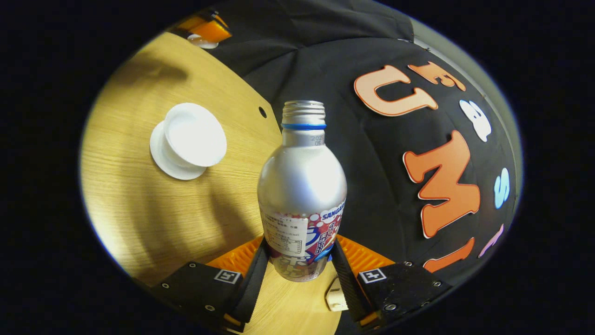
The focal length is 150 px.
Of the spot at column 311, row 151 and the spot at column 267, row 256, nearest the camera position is the spot at column 311, row 151.
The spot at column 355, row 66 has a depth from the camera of 0.429 metres.
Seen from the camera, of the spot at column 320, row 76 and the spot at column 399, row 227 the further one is the spot at column 320, row 76.
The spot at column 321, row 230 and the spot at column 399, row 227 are 0.410 metres apart.
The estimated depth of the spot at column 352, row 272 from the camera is 0.071 metres.
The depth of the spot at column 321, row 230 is 0.085 metres.
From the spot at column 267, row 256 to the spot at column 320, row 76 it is 0.603 metres.
